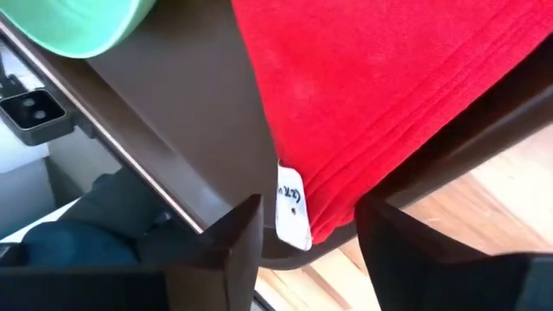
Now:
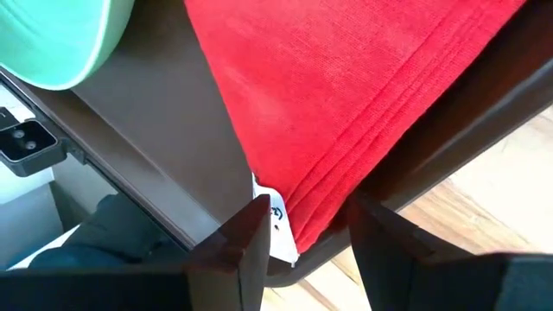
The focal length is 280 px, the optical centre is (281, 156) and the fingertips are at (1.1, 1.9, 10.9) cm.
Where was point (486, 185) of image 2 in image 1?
[505, 180]
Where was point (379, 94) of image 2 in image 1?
[421, 84]
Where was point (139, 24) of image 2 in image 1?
[171, 1]
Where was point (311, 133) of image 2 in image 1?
[342, 119]
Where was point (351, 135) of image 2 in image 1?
[384, 123]
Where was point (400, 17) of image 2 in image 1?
[452, 8]
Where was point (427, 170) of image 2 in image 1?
[447, 166]
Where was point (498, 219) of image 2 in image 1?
[512, 215]
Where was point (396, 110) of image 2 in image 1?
[436, 101]
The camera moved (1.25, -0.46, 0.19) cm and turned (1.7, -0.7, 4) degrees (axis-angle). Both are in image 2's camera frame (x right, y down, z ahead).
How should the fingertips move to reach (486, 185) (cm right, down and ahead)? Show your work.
Match in image 1: (505, 180)
Lens distortion: small
Corrected for the turn = (505, 180) rotated by (-1.7, 0.7, -4) degrees = (513, 173)
Disparity in x = 513 - 486 = 27 px
Pixels from centre = 513 - 281 = 232 px
Depth = (focal length * move right - pixels from centre * move ahead) / disparity = (280 * 1.25 - 232 * 0.19) / 27 = (350 - 44.08) / 27 = 305.92 / 27 = 11.3 cm
Right of the camera = (x - centre x) * depth / focal length = (486 - 281) * 11.3 / 280 = 8.3 cm
Down from the camera = (y - centre y) * depth / focal length = (185 - 156) * 11.3 / 280 = 1.2 cm
Offset = (right, down, depth) - fingertips = (8.3, 1.2, 11.3) - (1.1, 1.9, 10.9) = (7.2, -0.7, 0.4) cm
If I closed now, would that point be between the fingertips? no
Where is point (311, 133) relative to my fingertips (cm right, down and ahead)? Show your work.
Match in image 1: (342, 119)
Lens distortion: small
Corrected for the turn = (342, 119) rotated by (-1.7, 0.7, -4) degrees = (343, 123)
Disparity in x = 343 - 311 = 32 px
Pixels from centre = 343 - 281 = 62 px
Depth = (focal length * move right - pixels from centre * move ahead) / disparity = (280 * 1.25 - 62 * 0.19) / 32 = (350 - 11.78) / 32 = 338.22 / 32 = 10.6 cm
Right of the camera = (x - centre x) * depth / focal length = (311 - 281) * 10.6 / 280 = 1.1 cm
Down from the camera = (y - centre y) * depth / focal length = (133 - 156) * 10.6 / 280 = -0.9 cm
Offset = (right, down, depth) - fingertips = (1.1, -0.9, 10.6) - (1.1, 1.9, 10.9) = (0.0, -2.8, -0.3) cm
If I closed now, would that point be between the fingertips? no
